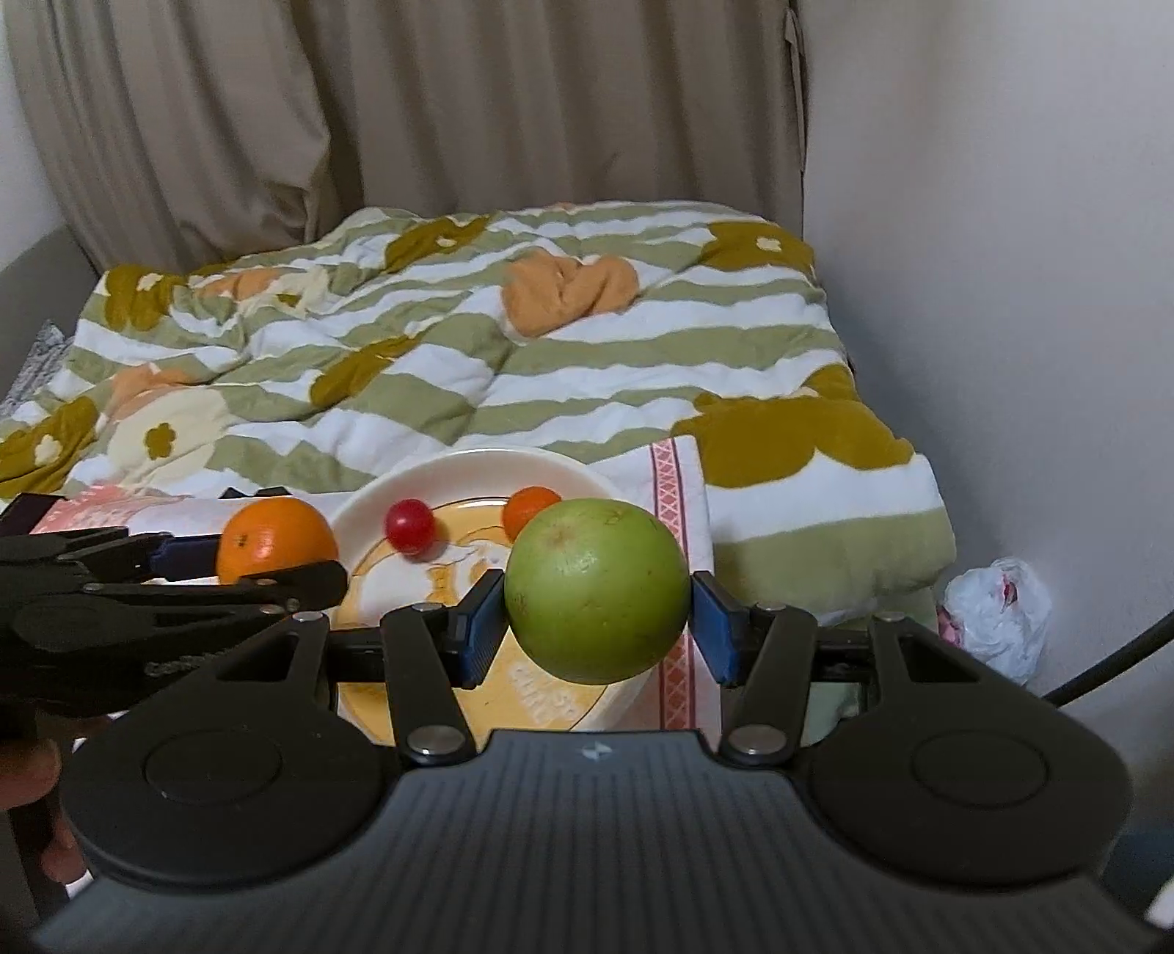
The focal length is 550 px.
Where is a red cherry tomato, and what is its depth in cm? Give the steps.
Location: (409, 525)
Opposite edges: (398, 502), (422, 555)
Size in pixels = √((422 - 398)² + (555 - 502)²) = 58 px
True size ≈ 3.3 cm
Depth = focal length × true size / size in pixels = 550 × 3.3 / 58 = 31.3 cm
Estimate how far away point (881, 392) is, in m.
0.884
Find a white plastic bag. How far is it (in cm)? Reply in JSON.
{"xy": [999, 617], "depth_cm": 47.5}
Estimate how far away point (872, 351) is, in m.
0.899
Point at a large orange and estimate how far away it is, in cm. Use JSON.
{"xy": [276, 549], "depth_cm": 18.6}
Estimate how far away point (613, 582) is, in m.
0.114
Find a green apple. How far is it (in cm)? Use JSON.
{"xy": [596, 589], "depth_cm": 11.3}
